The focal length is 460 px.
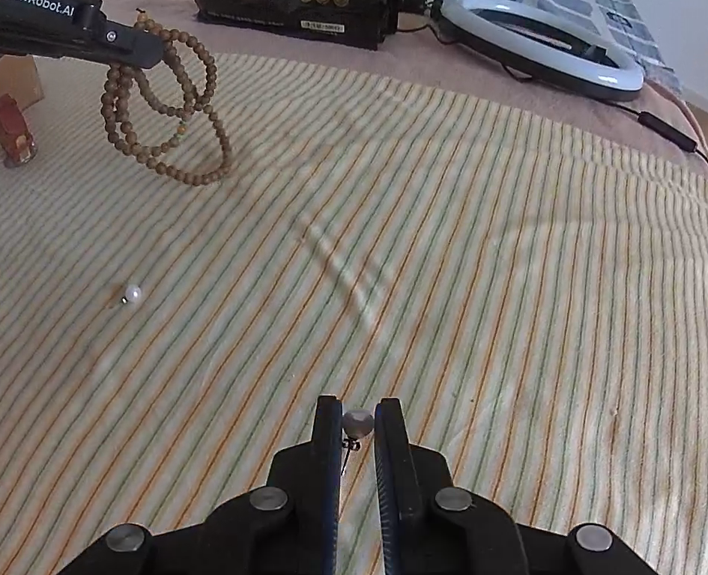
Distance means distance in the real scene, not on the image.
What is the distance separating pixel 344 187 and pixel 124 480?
0.657ft

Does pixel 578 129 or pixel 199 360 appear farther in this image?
pixel 578 129

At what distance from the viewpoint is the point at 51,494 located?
0.499ft

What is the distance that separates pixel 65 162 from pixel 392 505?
1.075ft

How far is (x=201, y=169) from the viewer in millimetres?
280

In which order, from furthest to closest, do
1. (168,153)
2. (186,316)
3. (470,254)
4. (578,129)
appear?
(578,129), (168,153), (470,254), (186,316)

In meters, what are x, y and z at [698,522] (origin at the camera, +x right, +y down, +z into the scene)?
(0.169, 0.115, 0.157)

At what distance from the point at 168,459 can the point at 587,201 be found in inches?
11.45

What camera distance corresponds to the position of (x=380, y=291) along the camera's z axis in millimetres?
229

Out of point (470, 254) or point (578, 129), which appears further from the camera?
point (578, 129)

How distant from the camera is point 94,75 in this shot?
1.207 feet

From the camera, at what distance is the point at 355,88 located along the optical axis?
13.88 inches

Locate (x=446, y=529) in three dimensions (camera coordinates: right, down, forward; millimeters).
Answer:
(15, 40, 68)

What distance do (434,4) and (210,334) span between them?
1.625 ft

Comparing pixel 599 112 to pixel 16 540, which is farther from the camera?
pixel 599 112

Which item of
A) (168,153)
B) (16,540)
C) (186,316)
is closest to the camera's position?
(16,540)

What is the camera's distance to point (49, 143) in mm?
299

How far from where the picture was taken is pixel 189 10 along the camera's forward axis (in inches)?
19.08

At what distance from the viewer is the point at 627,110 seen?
0.388m

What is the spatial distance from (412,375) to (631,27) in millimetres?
945

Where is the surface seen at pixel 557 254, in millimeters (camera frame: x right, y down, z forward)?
(119, -19, 252)

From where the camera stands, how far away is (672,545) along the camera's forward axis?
0.497 ft

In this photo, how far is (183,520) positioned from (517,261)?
210 mm
